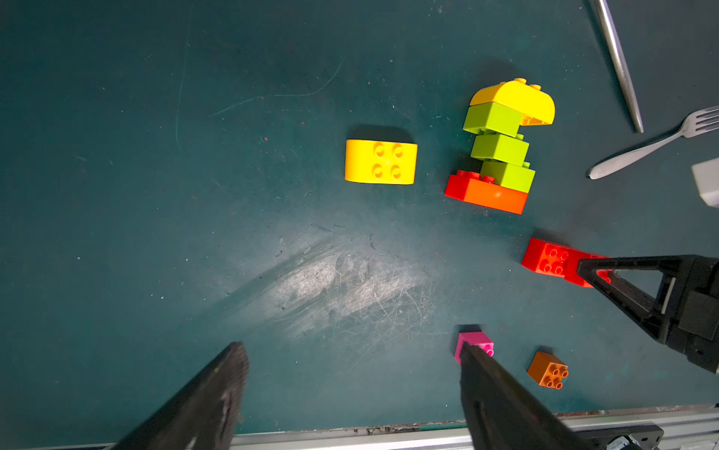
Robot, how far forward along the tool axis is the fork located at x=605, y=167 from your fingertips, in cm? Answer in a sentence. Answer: The fingertips would draw even with the fork located at x=605, y=167 after a forward move of 21.1 cm.
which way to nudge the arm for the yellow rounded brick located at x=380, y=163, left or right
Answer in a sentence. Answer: From the hand's current position, the yellow rounded brick located at x=380, y=163 is to the right.
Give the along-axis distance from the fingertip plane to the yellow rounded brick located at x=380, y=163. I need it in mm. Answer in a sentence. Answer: Looking down the gripper's axis, the fingertips are behind the yellow rounded brick located at x=380, y=163 by 140 mm.
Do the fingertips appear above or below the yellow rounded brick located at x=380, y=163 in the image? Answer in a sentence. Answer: In the image, the fingertips are below the yellow rounded brick located at x=380, y=163.
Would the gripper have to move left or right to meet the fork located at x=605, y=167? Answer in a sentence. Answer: The side of the gripper that the fork located at x=605, y=167 is on is the right.
